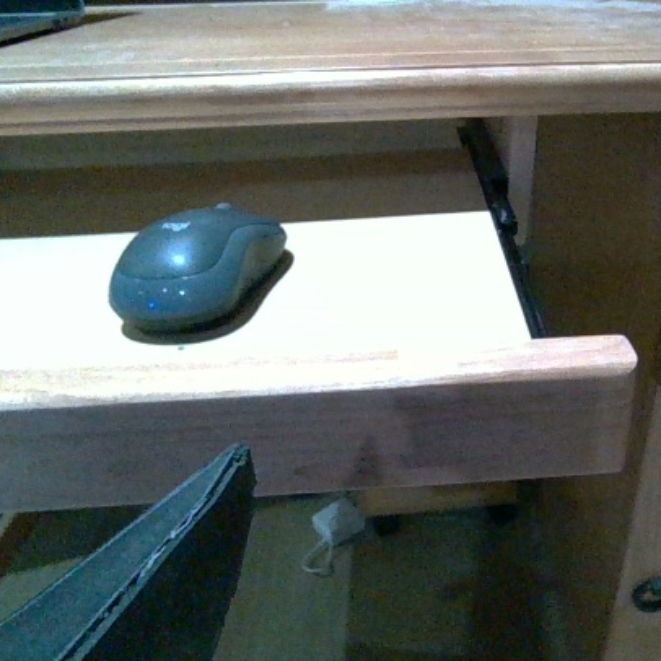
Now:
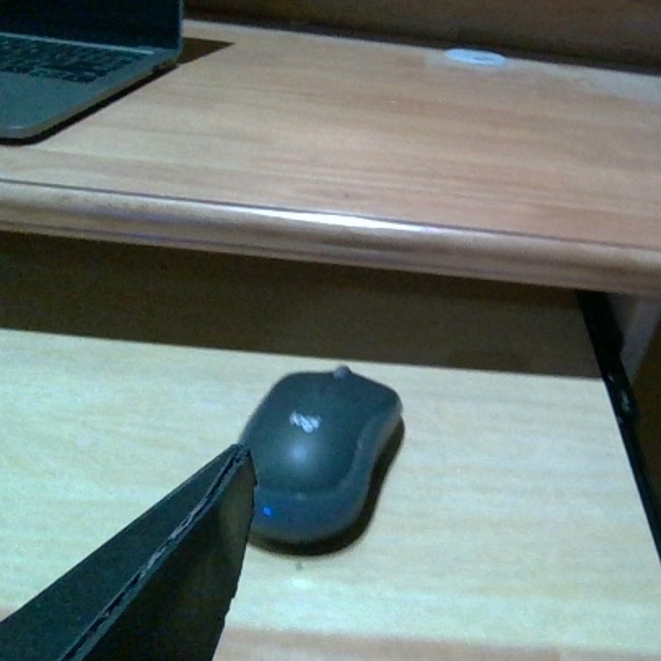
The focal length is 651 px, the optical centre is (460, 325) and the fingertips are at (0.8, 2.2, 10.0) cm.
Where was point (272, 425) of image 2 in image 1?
[147, 235]
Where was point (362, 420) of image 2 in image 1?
[234, 227]
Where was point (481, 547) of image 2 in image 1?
[350, 317]
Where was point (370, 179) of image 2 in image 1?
[244, 57]
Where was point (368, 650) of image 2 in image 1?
[224, 367]
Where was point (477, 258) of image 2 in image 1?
[341, 97]
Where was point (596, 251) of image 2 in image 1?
[449, 73]
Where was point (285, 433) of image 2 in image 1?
[157, 236]
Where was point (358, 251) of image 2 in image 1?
[230, 109]
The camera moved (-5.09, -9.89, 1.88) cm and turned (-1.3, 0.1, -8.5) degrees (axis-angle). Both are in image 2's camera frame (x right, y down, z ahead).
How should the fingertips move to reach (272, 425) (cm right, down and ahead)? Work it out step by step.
In image 1: (147, 235)
Lens distortion: small
Corrected for the turn = (147, 235) rotated by (1.3, -0.1, 8.5) degrees = (162, 174)
Disparity in y = 174 - 425 = -251 px
Pixels from centre = 174 - 325 = -151 px
Depth = (focal length * move down - pixels from centre * move ahead) / disparity = (651 * (-9.89) - (-151) * 1.88) / (-251) = (-6438.39 - (-283.88)) / (-251) = -6154.51 / (-251) = 24.5 cm
Right of the camera = (x - centre x) * depth / focal length = (272 - 460) * 24.5 / 651 = -7.1 cm
Down from the camera = (y - centre y) * depth / focal length = (425 - 325) * 24.5 / 651 = 3.8 cm
Offset = (right, down, depth) - fingertips = (-7.1, 3.8, 24.5) - (0.8, 2.2, 10.0) = (-7.9, 1.6, 14.5) cm
Between the fingers? no
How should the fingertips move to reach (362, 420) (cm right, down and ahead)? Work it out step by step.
In image 1: (234, 227)
Lens distortion: small
Corrected for the turn = (234, 227) rotated by (1.3, -0.1, 8.5) degrees = (250, 179)
Disparity in y = 179 - 420 = -241 px
Pixels from centre = 179 - 325 = -146 px
Depth = (focal length * move down - pixels from centre * move ahead) / disparity = (651 * (-9.89) - (-146) * 1.88) / (-241) = (-6438.39 - (-274.48)) / (-241) = -6163.91 / (-241) = 25.6 cm
Right of the camera = (x - centre x) * depth / focal length = (362 - 460) * 25.6 / 651 = -3.9 cm
Down from the camera = (y - centre y) * depth / focal length = (420 - 325) * 25.6 / 651 = 3.7 cm
Offset = (right, down, depth) - fingertips = (-3.9, 3.7, 25.6) - (0.8, 2.2, 10.0) = (-4.7, 1.5, 15.6) cm
Between the fingers? no
